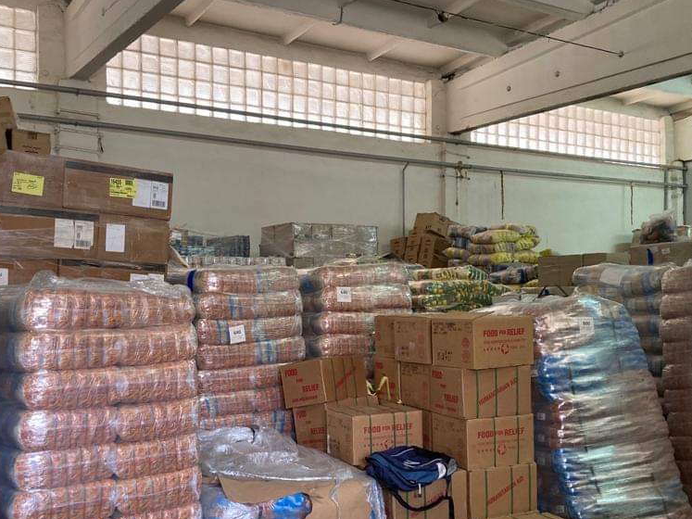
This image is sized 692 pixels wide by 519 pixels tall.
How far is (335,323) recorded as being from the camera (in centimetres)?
477

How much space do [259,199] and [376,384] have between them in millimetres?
5088

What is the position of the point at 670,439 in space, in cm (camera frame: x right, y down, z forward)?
(223, 124, 474)

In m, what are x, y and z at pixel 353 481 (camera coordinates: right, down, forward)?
(0.04, 1.13, 3.46)

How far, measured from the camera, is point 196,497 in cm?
317

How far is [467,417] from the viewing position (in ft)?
12.8

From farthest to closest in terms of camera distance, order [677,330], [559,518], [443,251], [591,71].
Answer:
[443,251], [591,71], [677,330], [559,518]

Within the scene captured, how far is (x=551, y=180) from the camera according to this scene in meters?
12.4

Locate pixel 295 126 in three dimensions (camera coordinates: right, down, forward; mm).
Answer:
(-704, -1853, 9703)

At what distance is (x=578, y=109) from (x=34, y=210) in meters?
11.1

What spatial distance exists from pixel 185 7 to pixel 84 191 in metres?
5.18

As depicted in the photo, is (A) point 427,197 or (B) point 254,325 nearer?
(B) point 254,325

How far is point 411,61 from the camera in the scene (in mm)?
10796

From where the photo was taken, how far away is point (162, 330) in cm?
319

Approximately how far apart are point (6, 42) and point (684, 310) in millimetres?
7389

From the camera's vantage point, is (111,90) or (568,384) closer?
(568,384)

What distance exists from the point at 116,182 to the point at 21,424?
1794 mm

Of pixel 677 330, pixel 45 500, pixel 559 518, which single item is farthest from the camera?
pixel 677 330

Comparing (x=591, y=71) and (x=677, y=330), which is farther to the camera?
(x=591, y=71)

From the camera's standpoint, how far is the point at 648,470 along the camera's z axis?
14.3 feet

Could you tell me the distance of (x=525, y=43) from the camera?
9536 mm

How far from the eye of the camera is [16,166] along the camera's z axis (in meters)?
3.85

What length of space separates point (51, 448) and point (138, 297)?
0.75m
